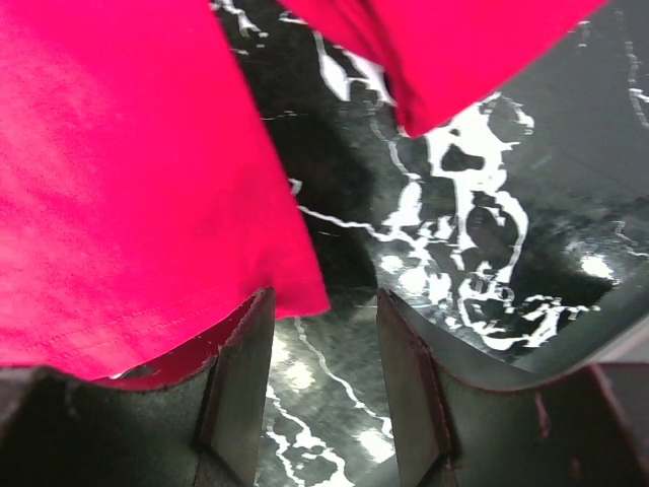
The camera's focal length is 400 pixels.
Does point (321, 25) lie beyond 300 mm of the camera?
no

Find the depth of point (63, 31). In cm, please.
12.3 cm

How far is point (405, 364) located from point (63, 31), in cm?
14.3 cm

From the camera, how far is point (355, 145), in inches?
5.6 in

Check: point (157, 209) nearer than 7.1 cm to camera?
no

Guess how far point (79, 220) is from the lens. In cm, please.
13.9 cm

